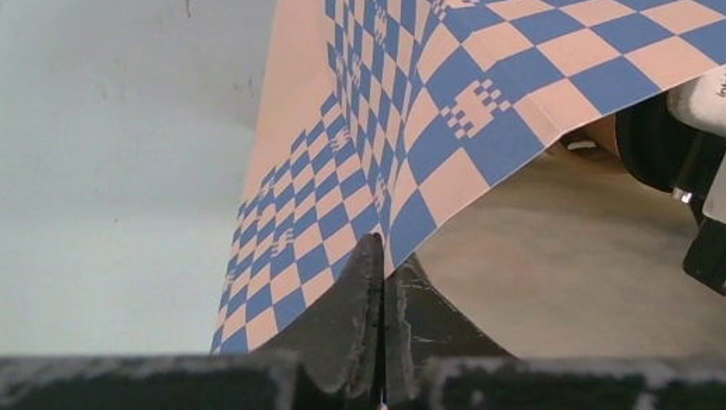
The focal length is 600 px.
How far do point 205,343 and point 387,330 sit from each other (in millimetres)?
298

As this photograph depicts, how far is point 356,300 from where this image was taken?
10.1 centimetres

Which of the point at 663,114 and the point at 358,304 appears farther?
the point at 663,114

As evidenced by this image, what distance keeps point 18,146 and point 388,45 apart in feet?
0.976

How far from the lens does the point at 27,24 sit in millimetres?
380

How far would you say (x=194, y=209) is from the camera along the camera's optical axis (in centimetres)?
37.7

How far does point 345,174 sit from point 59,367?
0.485ft

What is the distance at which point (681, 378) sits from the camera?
3.3 cm

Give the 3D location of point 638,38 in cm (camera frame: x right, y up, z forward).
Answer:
(5.4, 3.3, 11.3)

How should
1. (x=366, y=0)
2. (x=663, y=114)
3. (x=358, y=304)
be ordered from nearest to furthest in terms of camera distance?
(x=358, y=304) → (x=366, y=0) → (x=663, y=114)

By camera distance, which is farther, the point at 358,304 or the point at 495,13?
the point at 495,13

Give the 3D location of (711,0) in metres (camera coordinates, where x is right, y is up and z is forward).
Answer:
(0.073, 0.043, 0.121)

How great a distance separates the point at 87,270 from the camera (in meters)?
0.361

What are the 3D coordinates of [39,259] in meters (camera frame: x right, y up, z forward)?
(-0.187, -0.031, 0.358)

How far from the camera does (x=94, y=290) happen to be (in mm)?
360

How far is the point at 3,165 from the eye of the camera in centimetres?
36.3

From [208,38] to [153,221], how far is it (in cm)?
12.5

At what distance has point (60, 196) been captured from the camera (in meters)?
0.365

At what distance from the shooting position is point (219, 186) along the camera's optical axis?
0.381 m

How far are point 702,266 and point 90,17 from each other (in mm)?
373

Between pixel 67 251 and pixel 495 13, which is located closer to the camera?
pixel 495 13

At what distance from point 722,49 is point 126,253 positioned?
0.337 m

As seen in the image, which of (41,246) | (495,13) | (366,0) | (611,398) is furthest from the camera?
(41,246)
